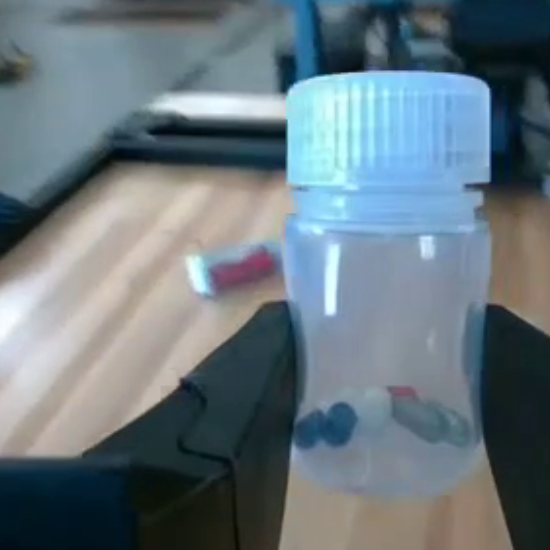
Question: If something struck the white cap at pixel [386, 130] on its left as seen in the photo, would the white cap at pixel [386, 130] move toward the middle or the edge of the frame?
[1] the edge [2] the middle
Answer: 1

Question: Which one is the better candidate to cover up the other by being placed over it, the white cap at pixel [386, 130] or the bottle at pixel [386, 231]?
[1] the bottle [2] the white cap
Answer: 1

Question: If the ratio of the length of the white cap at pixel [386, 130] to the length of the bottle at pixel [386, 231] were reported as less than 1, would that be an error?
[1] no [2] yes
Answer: 1

